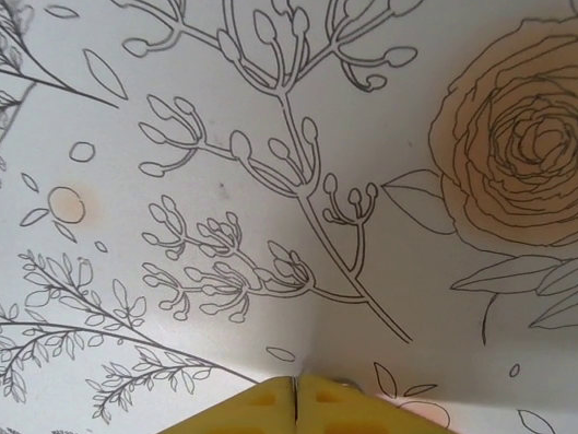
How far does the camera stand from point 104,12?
0.079 m

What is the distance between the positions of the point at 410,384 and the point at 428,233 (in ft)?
0.119

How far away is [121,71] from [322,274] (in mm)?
56

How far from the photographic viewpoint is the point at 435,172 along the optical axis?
0.254 ft

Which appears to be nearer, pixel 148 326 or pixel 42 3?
pixel 42 3

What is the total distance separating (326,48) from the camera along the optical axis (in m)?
0.074

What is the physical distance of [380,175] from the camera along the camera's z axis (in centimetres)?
7.9

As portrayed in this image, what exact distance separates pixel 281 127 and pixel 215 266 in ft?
0.110

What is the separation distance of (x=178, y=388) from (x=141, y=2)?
0.088m

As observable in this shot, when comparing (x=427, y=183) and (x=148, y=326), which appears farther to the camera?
(x=148, y=326)

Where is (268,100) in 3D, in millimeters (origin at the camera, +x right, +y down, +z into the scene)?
(-4, -21, 79)

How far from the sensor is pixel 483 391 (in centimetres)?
9.1

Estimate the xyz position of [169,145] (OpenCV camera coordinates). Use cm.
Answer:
(-2.4, -1.4, 8.6)

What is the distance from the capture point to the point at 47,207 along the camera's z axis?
0.097 metres

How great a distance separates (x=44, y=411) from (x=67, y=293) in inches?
1.77

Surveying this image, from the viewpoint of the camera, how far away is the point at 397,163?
0.078 m

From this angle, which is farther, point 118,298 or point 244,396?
point 118,298

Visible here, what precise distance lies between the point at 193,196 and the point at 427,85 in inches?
1.94

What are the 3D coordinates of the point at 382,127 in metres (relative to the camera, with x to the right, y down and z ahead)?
(0.017, -0.016, 0.077)

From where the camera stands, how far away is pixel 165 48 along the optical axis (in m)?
0.080

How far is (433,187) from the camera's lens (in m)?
0.078
